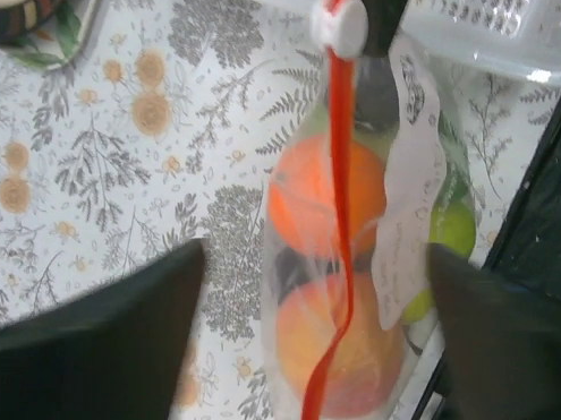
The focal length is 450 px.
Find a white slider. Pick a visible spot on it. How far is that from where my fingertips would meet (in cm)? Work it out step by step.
Where the fingertips would meet: pixel (314, 251), depth: about 14.9 cm
White slider: pixel (339, 30), depth: about 11.2 cm
Ahead = object depth - fingertip depth = 11.2 - 14.9 = -3.7 cm
Right of the fingertips: about 0.7 cm
Down from the fingertips: about -6.0 cm
Distance = sqrt(ahead^2 + right^2 + down^2) = sqrt((-3.7)^2 + 0.7^2 + (-6.0)^2) = 7.1 cm
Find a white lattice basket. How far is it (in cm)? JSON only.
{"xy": [540, 1], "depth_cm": 34.7}
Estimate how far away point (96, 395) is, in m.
0.076
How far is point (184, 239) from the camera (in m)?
0.434
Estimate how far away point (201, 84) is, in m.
0.407
